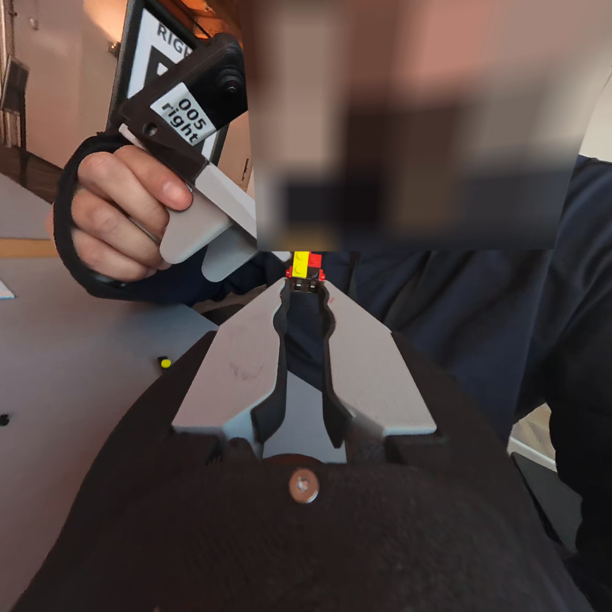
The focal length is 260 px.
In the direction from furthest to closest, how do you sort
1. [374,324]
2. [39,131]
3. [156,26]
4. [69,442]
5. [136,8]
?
[39,131] → [156,26] → [136,8] → [69,442] → [374,324]

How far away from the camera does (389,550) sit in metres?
0.04

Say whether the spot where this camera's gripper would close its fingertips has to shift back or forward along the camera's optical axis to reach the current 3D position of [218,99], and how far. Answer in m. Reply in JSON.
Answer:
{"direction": "forward", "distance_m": 0.045}

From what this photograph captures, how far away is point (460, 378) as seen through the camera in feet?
0.79

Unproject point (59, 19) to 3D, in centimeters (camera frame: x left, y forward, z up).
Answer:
(359.7, 374.1, 416.8)

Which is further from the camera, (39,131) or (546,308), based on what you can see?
(39,131)

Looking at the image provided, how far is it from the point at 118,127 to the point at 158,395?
209mm

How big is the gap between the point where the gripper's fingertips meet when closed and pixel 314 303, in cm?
17.1

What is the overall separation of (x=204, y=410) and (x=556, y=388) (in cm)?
30.5

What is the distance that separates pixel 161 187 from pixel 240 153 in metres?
5.01

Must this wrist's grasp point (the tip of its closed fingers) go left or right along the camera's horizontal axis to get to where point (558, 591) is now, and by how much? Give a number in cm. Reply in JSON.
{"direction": "right", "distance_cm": 4.1}

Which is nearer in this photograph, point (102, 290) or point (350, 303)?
point (350, 303)

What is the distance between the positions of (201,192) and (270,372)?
10.9 centimetres

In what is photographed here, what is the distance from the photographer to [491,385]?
0.771 ft

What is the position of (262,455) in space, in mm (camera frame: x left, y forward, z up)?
(32, 186, -108)

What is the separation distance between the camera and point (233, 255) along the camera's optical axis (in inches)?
7.18

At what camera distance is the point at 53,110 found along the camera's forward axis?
4028 mm

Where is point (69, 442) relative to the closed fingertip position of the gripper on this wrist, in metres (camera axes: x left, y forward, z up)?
(0.150, 0.011, -0.102)

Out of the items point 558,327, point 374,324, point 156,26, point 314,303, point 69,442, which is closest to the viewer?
point 374,324

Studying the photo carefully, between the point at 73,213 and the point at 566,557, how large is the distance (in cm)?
43.8

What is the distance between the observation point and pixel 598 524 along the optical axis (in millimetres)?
185

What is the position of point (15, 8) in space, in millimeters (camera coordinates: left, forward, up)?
(4389, 3883, 4495)

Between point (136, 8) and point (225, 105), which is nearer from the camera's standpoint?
point (225, 105)

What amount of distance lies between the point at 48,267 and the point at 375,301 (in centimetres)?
42.4

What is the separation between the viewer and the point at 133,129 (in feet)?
0.47

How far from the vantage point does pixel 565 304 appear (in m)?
0.22

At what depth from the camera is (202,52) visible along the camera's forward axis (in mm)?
181
